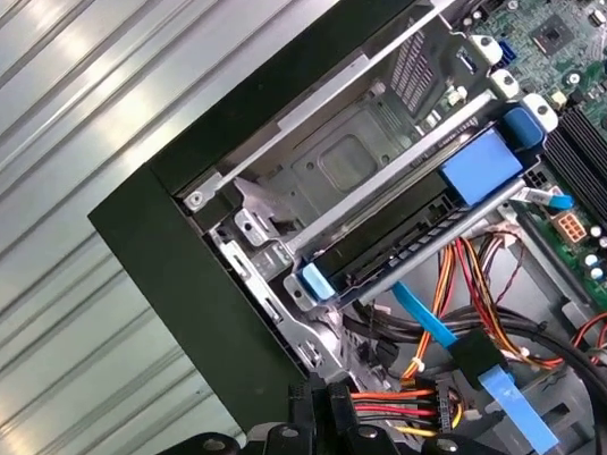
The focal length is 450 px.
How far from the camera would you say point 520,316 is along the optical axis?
28.4 centimetres

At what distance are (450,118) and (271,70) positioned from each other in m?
0.077

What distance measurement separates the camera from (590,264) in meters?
0.307

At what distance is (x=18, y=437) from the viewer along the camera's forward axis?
15.09 inches

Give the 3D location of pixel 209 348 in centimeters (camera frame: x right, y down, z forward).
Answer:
(-3.9, 5.0, 18.2)

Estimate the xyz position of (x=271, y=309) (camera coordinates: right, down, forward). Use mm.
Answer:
(-13, 33, 184)

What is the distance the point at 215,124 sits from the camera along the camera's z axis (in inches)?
7.06

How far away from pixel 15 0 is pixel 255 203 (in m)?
0.331

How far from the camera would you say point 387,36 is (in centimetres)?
17.7

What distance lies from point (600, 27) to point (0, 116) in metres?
0.473

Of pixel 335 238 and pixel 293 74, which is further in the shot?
pixel 335 238

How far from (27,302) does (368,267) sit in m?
0.330

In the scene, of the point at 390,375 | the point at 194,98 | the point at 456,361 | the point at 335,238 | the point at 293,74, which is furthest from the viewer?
the point at 194,98

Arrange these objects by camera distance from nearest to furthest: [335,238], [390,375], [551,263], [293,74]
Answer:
[293,74] < [335,238] < [390,375] < [551,263]

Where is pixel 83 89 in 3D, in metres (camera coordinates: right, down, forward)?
(-0.186, -0.117, 0.371)

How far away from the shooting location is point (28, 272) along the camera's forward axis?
1.248ft

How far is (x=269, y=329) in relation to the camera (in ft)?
0.591

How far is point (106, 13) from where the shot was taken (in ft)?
1.204

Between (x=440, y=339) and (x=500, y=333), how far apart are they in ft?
0.216

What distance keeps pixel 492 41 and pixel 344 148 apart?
0.549 ft

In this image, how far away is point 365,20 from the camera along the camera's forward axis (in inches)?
6.79

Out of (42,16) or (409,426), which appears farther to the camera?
(42,16)
